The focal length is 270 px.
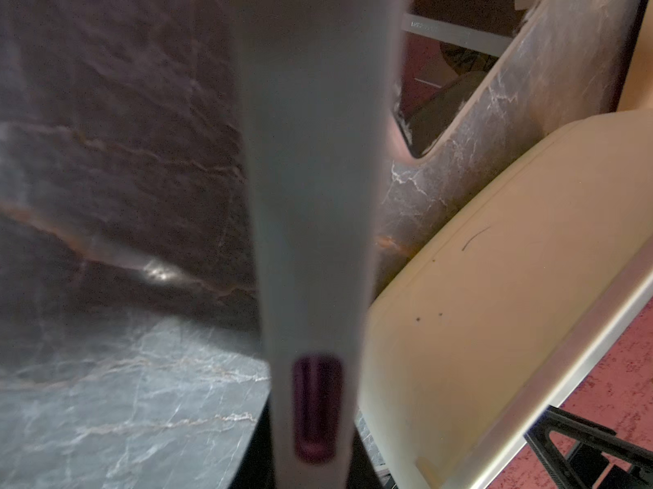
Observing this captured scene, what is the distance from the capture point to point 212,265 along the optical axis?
89 mm

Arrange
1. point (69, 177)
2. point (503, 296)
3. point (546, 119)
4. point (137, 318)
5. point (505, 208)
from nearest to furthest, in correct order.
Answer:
1. point (69, 177)
2. point (137, 318)
3. point (503, 296)
4. point (505, 208)
5. point (546, 119)

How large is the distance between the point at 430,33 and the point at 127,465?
7.45 inches

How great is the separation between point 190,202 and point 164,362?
2.27 inches

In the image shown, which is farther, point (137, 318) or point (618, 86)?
point (618, 86)

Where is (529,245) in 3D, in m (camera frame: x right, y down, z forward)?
(0.077, 0.000, 0.111)

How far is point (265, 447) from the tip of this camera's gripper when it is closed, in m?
0.031

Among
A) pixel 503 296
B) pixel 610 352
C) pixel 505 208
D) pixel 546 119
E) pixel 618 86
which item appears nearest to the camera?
pixel 503 296

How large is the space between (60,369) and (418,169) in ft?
0.487

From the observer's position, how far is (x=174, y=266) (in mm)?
82

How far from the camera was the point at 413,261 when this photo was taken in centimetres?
14.6

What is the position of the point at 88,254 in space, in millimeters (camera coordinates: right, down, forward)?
(-62, 2, 66)

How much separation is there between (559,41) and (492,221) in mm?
109

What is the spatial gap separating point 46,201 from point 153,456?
109 millimetres

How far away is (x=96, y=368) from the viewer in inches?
3.17

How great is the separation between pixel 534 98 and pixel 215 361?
21.5 centimetres

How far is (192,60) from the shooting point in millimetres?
63

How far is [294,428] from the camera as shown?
0.070 meters

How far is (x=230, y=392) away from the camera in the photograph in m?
0.123

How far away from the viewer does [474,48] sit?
0.352 ft

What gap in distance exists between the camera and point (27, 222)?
0.056 meters

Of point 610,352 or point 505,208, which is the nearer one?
point 505,208

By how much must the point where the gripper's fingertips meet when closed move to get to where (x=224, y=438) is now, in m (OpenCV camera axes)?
(-0.044, 0.043, 0.041)

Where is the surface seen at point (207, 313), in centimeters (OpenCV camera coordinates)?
(-4.4, 2.4, 9.7)

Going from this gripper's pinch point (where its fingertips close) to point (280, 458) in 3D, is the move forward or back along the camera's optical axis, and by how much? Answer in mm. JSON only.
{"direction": "back", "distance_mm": 32}

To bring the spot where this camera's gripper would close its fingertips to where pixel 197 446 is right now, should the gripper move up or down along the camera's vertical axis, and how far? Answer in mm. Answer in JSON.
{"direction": "down", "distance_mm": 40}

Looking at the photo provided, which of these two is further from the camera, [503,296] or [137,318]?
[503,296]
